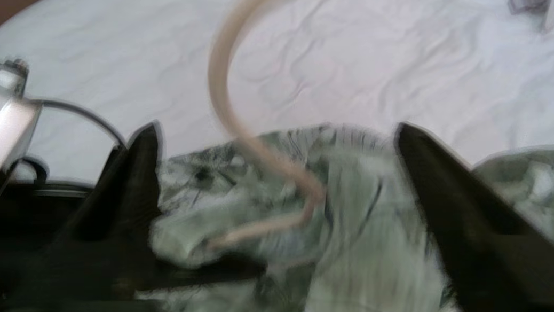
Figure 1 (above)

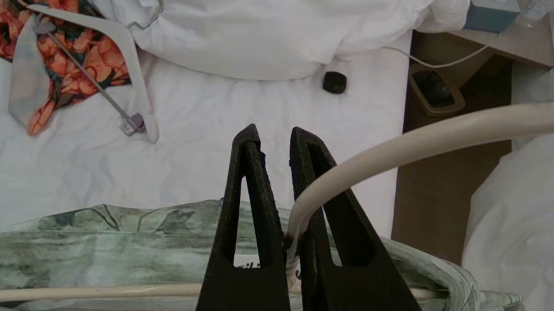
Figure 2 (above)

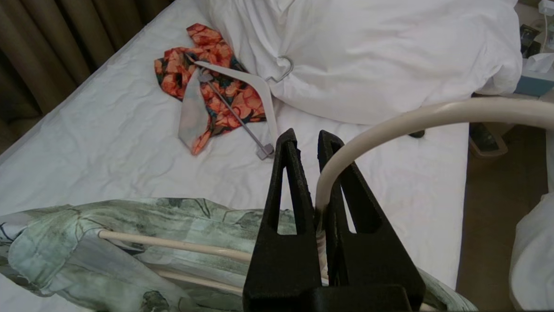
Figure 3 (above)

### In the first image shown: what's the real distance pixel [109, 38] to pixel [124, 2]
roughly 8.8 cm

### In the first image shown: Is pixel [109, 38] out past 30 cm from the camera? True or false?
true

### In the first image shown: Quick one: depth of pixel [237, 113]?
roughly 55.2 cm

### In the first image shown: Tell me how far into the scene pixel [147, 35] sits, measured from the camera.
roughly 62.2 cm

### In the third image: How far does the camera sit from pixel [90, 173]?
roughly 79.4 cm

